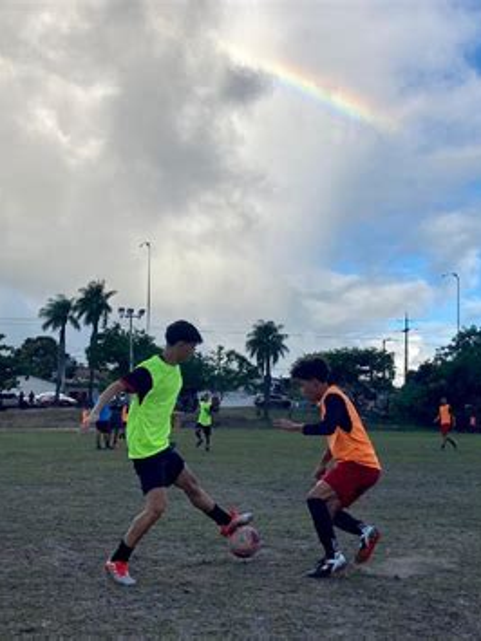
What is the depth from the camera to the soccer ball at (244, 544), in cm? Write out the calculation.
Edges: (245, 525), (245, 559)
Real size parallel to the image plane ≈ 29.4 cm
Size in pixels = 559 − 525 = 34 px
Focal length ≈ 830 px
Distance = focal length × real size ÷ size in pixels = 830 × 29.4 ÷ 34 = 717.7 cm
